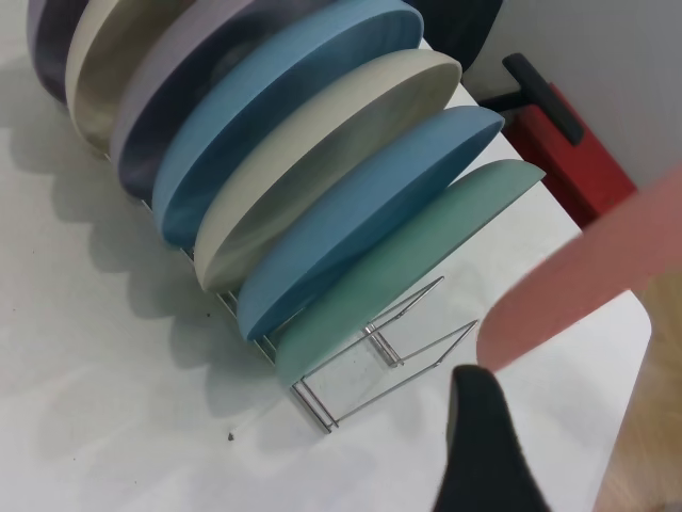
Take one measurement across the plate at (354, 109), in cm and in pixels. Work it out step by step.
True size: about 15.5 cm
Opposite edges: (195, 260), (435, 52)
Apparent size = sqrt((435 - 195)^2 + (260 - 52)^2) = 318 px
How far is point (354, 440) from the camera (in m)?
0.426
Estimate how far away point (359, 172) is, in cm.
29.3
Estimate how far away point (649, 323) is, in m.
0.713
